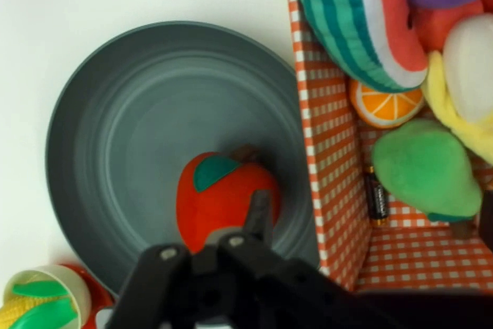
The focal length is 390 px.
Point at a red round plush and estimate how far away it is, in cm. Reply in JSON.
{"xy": [212, 208], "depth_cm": 26.2}
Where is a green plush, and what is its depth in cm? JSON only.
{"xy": [418, 156], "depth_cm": 25.2}
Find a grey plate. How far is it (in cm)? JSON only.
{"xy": [182, 91], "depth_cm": 32.8}
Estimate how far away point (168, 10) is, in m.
0.322
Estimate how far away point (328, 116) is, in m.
0.246
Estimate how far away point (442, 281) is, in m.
0.266
